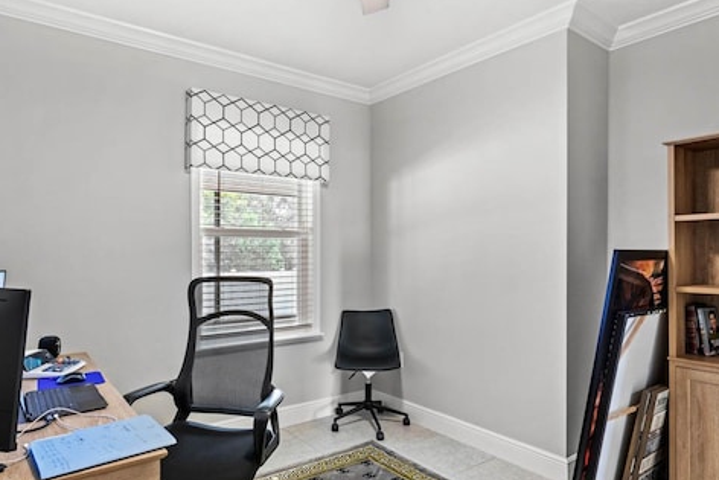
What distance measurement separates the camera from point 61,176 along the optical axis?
97.7 inches

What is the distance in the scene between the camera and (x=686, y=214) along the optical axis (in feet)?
8.39

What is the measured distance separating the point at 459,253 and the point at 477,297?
0.32 m

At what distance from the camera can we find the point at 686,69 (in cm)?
276

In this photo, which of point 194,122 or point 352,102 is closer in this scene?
point 194,122

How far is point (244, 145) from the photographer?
315cm

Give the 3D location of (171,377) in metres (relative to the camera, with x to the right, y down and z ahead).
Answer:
(-1.18, 0.86, 2.83)

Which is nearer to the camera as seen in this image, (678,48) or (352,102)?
(678,48)

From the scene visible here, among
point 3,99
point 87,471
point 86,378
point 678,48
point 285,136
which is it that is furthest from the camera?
point 285,136

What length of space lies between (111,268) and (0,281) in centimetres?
64

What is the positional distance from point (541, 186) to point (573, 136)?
0.31m

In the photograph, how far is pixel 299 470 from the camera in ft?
8.83

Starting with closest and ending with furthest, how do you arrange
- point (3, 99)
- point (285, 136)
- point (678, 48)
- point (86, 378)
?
point (86, 378) → point (3, 99) → point (678, 48) → point (285, 136)

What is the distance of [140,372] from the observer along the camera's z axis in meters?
2.71

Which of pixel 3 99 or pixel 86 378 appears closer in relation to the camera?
pixel 86 378

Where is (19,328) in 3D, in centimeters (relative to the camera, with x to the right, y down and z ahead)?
(-81, 21, 105)

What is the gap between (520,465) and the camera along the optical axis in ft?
9.46

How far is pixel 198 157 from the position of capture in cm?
294

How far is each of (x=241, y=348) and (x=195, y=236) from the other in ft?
3.59

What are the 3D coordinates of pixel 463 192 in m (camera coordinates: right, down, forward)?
(0.68, -0.31, 3.25)

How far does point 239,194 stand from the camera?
3.23 meters

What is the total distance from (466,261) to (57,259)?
2.48 metres

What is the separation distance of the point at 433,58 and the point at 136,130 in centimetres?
201
